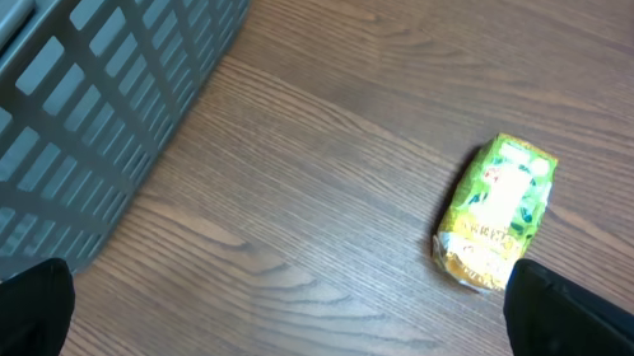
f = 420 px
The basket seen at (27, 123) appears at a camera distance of 0.18 metres.
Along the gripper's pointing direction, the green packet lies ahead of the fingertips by 0.21 metres.
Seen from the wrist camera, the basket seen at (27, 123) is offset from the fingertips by 0.11 metres to the left.
